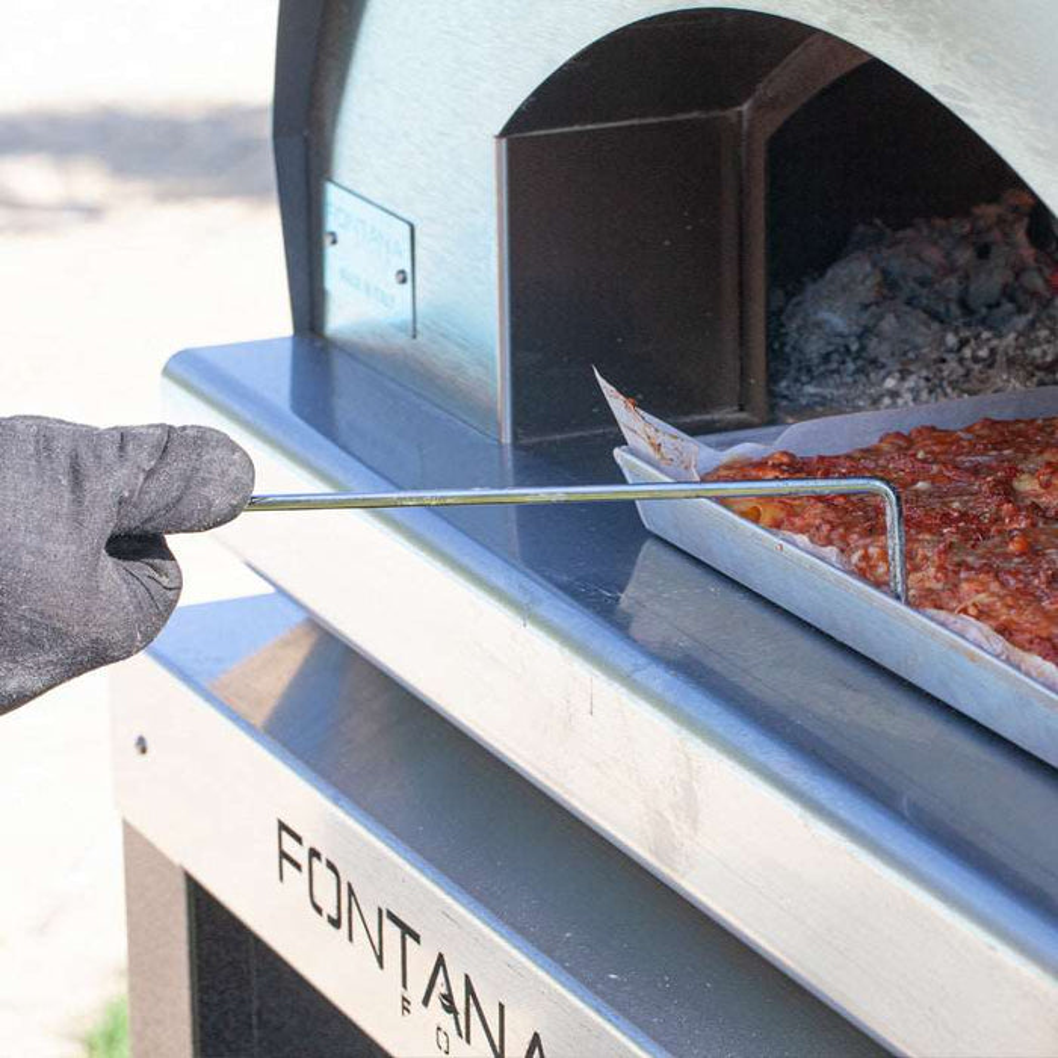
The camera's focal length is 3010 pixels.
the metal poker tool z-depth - 4 feet
